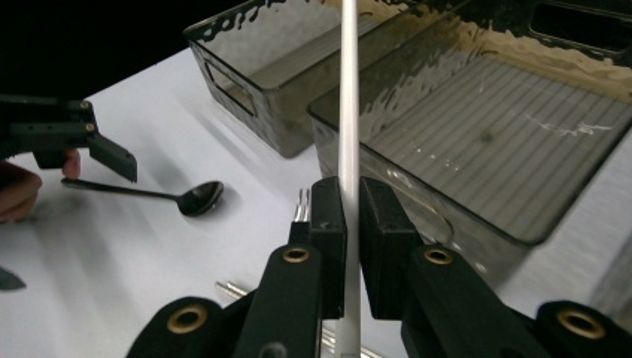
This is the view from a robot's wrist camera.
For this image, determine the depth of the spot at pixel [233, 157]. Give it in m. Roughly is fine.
approx. 0.31 metres
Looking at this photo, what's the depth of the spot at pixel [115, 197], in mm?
approx. 296 millimetres
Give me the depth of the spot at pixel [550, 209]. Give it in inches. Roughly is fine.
approx. 9 inches
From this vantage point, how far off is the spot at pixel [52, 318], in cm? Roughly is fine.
approx. 23 centimetres
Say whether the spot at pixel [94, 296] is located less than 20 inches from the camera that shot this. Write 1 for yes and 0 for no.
1
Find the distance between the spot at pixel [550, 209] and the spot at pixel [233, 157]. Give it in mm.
approx. 261 millimetres
